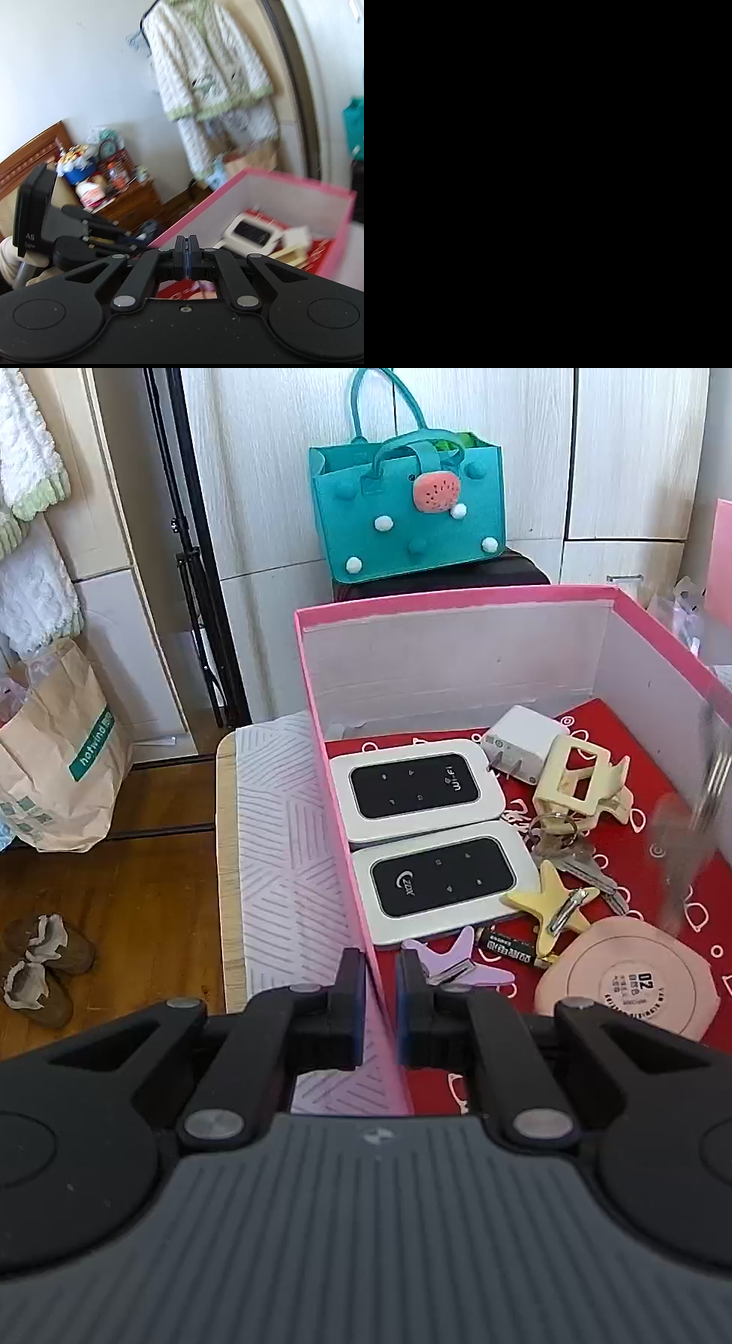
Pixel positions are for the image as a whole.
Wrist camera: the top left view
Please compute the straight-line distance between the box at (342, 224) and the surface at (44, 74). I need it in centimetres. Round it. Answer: 159 cm.
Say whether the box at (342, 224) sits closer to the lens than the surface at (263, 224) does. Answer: Yes.
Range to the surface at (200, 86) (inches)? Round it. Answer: 34 in.
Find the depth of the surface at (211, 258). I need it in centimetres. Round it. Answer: 9 cm.
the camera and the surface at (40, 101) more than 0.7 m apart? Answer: Yes.
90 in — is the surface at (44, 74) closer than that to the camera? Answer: Yes.
